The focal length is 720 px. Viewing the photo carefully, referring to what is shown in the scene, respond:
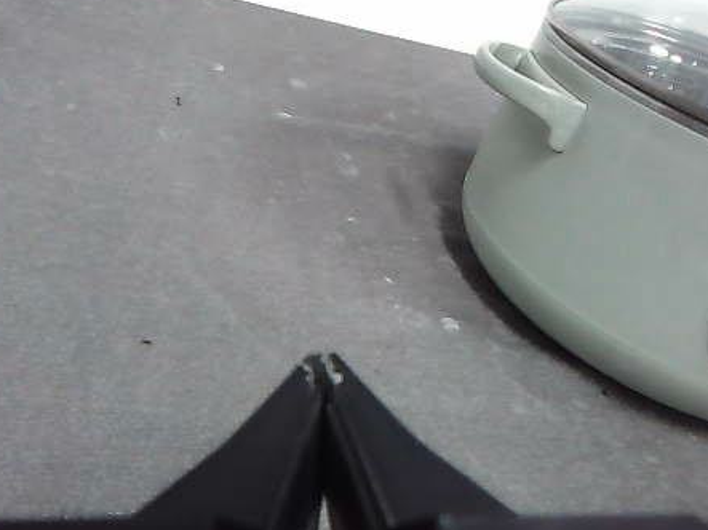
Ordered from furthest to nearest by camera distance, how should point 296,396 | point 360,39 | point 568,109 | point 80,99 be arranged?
point 360,39 → point 80,99 → point 568,109 → point 296,396

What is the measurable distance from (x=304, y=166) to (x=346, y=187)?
0.03 meters

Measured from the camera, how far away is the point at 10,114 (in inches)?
16.11

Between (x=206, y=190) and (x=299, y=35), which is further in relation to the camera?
(x=299, y=35)

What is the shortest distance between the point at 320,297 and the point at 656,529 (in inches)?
11.84

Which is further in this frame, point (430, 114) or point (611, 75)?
point (430, 114)

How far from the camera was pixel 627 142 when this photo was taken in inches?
12.34

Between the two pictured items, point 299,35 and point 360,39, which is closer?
point 299,35

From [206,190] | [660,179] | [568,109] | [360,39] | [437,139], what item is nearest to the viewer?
[660,179]

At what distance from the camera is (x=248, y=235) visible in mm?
382

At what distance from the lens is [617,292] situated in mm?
329

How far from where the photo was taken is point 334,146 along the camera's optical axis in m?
0.51

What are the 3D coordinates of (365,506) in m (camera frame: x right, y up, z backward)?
(0.001, -0.028, -0.085)

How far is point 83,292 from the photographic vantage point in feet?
1.01

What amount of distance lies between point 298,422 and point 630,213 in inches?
9.95

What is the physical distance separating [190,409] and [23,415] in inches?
2.30

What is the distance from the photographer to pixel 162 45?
0.56 meters

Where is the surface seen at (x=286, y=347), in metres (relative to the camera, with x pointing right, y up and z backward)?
(-0.030, -0.036, -0.319)

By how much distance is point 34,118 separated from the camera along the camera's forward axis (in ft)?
1.35

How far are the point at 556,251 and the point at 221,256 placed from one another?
0.16 m

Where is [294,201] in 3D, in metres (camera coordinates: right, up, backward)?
(-0.035, 0.037, -0.425)

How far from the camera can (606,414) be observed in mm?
349

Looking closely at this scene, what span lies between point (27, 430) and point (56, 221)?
0.13 meters
